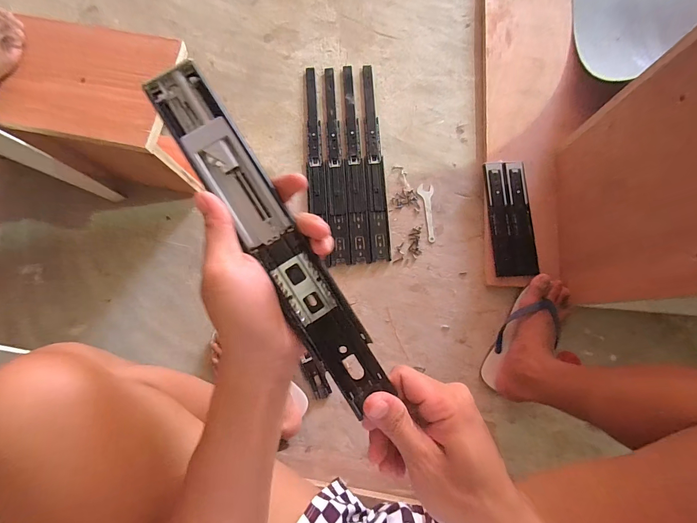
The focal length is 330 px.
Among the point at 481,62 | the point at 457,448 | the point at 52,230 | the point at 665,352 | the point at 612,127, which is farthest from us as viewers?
the point at 481,62

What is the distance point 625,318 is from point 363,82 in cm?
80.2

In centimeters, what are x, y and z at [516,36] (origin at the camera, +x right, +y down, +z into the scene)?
(42.1, -56.5, 83.5)

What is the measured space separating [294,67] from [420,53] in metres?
0.32

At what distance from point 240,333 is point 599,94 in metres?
0.93

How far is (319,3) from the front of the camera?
0.88 m

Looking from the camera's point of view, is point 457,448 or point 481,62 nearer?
point 457,448

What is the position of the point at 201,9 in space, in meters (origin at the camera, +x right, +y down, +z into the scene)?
(-0.389, -0.669, 0.881)

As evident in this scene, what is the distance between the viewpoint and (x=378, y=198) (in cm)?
76.4

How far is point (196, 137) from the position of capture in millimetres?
249

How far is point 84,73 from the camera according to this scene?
55.8cm

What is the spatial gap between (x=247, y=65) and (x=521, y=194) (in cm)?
74.2

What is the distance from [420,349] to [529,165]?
48.6 centimetres

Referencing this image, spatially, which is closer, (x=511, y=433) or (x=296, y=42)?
(x=511, y=433)

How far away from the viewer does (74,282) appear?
0.75 metres

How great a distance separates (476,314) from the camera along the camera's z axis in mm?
712

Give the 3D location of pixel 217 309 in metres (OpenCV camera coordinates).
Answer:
(-0.088, 0.032, 0.223)

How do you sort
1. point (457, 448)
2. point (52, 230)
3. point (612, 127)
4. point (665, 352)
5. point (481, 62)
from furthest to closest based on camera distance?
1. point (481, 62)
2. point (52, 230)
3. point (665, 352)
4. point (612, 127)
5. point (457, 448)

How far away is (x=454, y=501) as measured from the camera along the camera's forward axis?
8.65 inches

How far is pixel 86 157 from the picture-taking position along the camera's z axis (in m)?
0.66

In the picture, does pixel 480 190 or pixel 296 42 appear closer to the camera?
pixel 480 190

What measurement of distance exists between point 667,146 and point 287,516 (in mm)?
720

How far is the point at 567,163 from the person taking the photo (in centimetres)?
68.5
